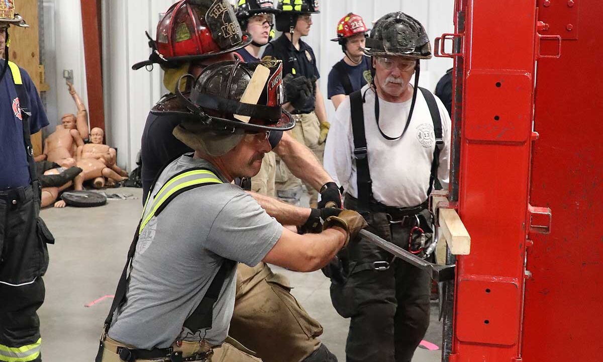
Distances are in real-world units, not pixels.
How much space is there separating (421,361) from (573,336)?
7.51ft

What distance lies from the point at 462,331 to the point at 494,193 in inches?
15.7

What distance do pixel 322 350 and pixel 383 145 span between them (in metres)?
1.14

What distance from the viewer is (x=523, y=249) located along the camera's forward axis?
6.32 ft

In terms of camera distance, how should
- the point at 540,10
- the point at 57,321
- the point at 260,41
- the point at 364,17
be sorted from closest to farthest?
the point at 540,10 < the point at 57,321 < the point at 260,41 < the point at 364,17

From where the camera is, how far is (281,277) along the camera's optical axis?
10.7 ft

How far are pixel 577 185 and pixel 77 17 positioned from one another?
9.68 m

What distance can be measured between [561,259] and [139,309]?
1.42 m

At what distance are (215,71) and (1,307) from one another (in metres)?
2.58

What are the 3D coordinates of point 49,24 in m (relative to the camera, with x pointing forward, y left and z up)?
(10.66, 3.82, 2.38)

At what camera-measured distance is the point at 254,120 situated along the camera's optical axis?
7.62 ft

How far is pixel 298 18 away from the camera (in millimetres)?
7090

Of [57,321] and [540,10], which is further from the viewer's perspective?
[57,321]

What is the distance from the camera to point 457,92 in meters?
2.06

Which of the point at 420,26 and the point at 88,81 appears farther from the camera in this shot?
the point at 88,81

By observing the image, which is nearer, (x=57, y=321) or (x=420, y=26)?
(x=420, y=26)

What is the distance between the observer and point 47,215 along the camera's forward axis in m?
8.48

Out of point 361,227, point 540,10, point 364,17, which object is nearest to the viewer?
point 540,10

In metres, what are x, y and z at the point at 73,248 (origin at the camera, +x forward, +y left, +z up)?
(7.16, 2.33, -0.68)

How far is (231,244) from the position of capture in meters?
2.19

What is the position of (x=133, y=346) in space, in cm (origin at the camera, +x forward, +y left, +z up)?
(235, 56, -55)

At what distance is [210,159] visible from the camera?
2400 millimetres

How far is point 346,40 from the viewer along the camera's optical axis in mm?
7812
